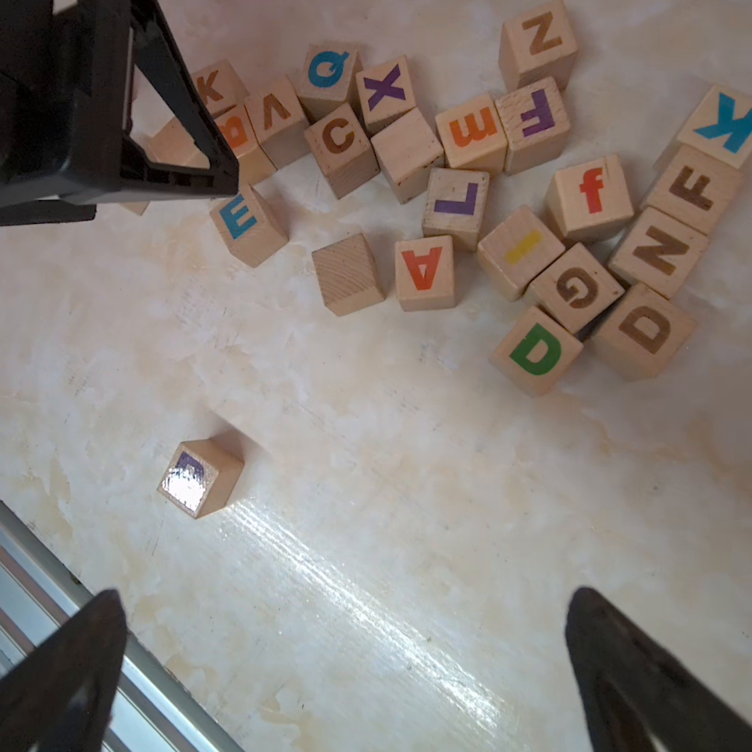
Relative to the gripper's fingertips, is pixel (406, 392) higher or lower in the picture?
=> higher
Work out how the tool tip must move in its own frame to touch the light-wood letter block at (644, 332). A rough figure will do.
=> 14 cm right, 1 cm up, 13 cm forward
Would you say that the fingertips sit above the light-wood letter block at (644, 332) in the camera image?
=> no
